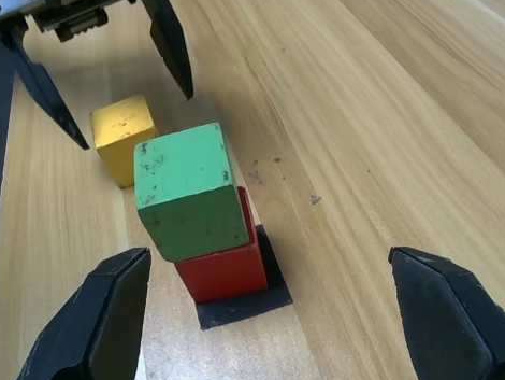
[request] In which direction, leftward or rightward from the camera, would a sideways sweep of the plain red cube at (233, 272) bring it into contact with the yellow block at (120, 125)?
[reply] leftward
[request] Looking from the bottom of the picture upward, is the plain red cube at (233, 272) seen later than the yellow block at (120, 125)?
[reply] no
[request] If this image were shown on a transparent display and viewed from its back, is the plain red cube at (233, 272) to the left or right of the yellow block at (120, 125)?
[reply] left
